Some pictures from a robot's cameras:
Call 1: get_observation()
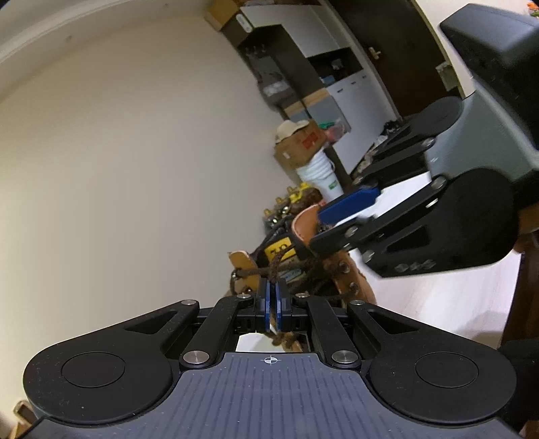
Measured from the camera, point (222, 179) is 194 cm away.
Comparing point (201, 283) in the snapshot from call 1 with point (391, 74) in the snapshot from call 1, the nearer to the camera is point (201, 283) in the snapshot from call 1.
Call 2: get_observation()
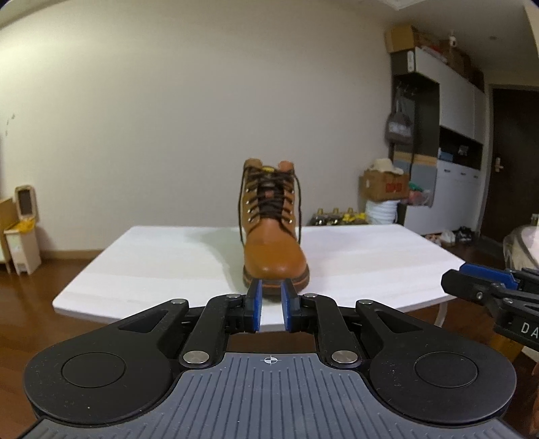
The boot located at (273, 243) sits 40 cm from the camera.
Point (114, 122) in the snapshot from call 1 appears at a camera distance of 146 cm.
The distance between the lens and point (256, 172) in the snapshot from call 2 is 47 cm.
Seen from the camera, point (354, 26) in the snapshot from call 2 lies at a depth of 177 cm.
